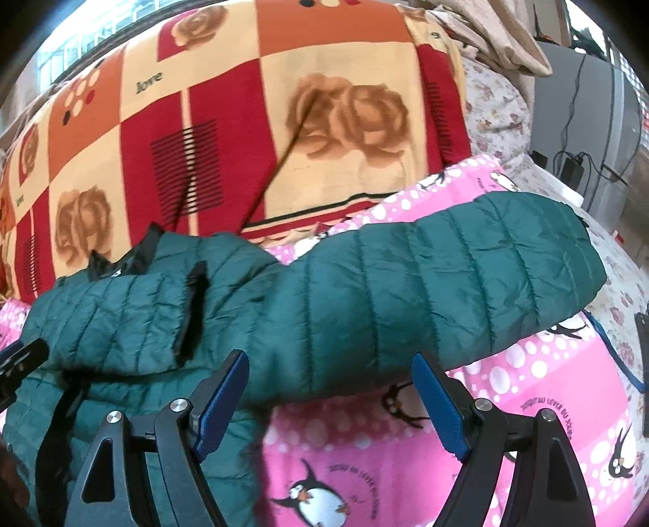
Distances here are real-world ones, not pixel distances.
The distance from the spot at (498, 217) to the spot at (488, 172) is 10.4 cm.
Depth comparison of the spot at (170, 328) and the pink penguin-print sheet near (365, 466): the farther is the spot at (170, 328).
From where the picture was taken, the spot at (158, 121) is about 25.9 cm away.
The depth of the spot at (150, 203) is 29.6 cm.
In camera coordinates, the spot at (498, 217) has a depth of 19.9 cm.
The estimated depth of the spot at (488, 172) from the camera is 25.0 cm.
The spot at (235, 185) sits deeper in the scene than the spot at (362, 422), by 12.6 cm.
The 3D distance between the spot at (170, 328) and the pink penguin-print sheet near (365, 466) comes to 21.1 cm.
